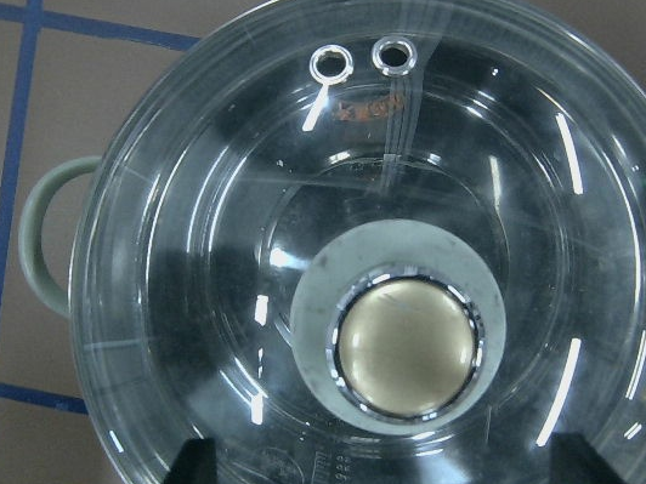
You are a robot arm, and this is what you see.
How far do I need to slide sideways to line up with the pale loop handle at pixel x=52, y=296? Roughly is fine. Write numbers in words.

Thirteen centimetres to the left.

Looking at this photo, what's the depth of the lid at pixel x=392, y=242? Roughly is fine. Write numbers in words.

Eighteen centimetres.

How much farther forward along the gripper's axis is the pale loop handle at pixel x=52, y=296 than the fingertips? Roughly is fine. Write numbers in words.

Seven centimetres.

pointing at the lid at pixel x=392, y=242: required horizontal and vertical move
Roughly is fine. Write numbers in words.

One centimetre to the right, six centimetres up.

